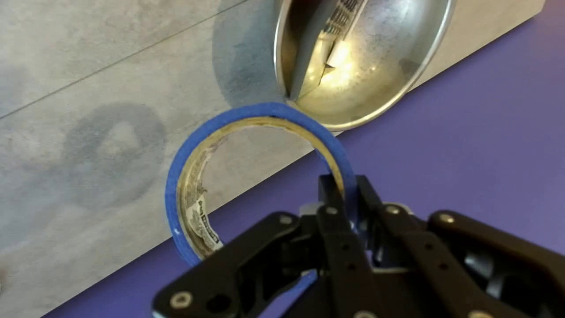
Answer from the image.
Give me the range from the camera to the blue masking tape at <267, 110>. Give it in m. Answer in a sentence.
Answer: I'd estimate 0.151 m.
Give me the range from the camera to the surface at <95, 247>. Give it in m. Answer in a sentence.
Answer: I'd estimate 0.370 m.
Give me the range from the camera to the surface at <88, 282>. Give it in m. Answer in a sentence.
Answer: I'd estimate 0.397 m.
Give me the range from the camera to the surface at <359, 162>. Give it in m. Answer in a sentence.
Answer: I'd estimate 0.471 m.
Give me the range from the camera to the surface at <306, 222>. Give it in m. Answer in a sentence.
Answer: I'd estimate 0.127 m.
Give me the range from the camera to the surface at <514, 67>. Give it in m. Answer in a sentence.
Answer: I'd estimate 0.512 m.
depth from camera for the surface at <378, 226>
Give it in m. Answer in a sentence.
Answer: I'd say 0.125 m.
